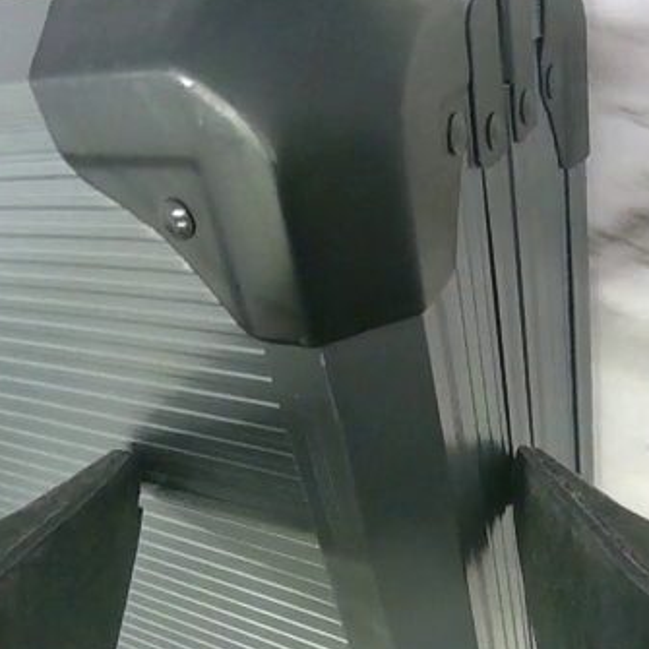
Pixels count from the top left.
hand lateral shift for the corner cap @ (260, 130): Left by 0.006 m.
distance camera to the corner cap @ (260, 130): 0.088 m.
